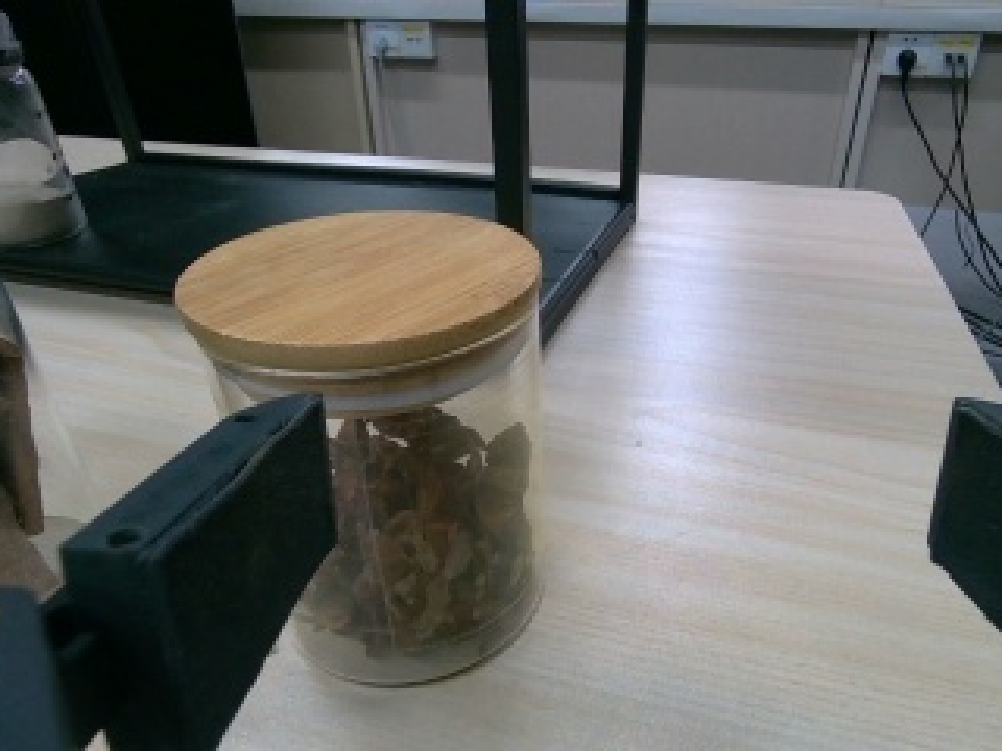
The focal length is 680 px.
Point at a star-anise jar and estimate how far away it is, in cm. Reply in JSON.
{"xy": [364, 308], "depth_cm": 11.4}
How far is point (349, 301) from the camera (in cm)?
11.7
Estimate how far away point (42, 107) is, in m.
0.348
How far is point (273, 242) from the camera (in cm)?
14.1
